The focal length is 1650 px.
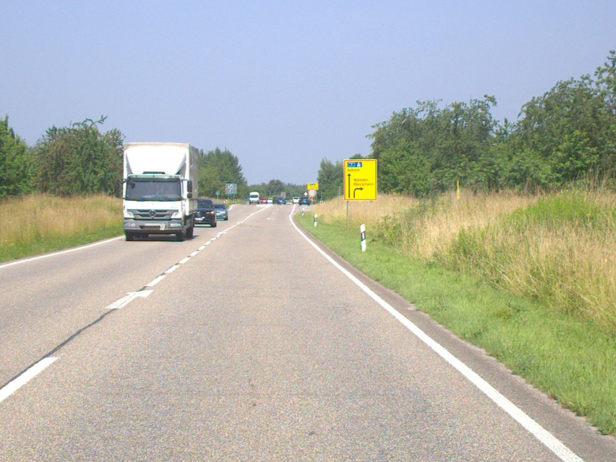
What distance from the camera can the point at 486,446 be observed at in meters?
10.4

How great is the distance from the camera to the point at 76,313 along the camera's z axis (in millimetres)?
21640

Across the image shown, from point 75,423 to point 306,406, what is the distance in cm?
189

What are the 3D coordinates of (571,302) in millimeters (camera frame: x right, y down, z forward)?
(3791, 1022, 23799)

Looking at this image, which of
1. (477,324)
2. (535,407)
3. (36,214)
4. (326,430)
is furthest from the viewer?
(36,214)

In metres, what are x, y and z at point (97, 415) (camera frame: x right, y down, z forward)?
(-1.50, 1.31, 11.76)

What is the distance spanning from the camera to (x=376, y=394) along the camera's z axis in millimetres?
13196

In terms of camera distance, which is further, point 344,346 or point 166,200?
point 166,200

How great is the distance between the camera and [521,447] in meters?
10.5

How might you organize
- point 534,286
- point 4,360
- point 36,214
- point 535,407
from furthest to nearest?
point 36,214
point 534,286
point 4,360
point 535,407

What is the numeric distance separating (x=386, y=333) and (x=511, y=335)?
179 centimetres

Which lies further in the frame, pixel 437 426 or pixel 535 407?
pixel 535 407

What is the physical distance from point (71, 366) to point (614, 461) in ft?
21.1

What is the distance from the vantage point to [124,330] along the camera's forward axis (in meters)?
19.0

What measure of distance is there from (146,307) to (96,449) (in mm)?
12651

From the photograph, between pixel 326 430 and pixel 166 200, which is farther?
pixel 166 200

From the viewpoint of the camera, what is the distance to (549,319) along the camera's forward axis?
2057 cm

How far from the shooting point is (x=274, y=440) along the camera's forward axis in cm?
1066

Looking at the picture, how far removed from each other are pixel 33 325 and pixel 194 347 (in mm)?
3267

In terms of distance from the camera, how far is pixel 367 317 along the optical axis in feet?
71.3

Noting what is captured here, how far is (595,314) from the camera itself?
21.8 meters

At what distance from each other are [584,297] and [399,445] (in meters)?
12.9

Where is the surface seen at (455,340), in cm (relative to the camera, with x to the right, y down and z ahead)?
(163, 120, 1832)
